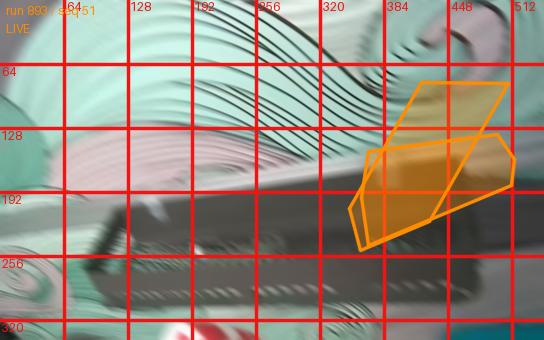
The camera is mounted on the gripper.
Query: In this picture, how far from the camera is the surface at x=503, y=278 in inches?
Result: ~23.7 inches
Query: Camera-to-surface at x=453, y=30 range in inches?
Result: ~18.1 inches
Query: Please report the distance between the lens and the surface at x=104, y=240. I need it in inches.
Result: ~20.4 inches
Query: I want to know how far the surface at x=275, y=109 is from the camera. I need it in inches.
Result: ~20.0 inches
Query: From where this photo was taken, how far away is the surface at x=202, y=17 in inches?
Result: ~18.3 inches
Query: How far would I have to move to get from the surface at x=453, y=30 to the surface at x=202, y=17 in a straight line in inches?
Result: ~9.2 inches
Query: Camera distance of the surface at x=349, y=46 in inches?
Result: ~18.6 inches
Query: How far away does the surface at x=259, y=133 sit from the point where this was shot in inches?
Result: ~20.7 inches
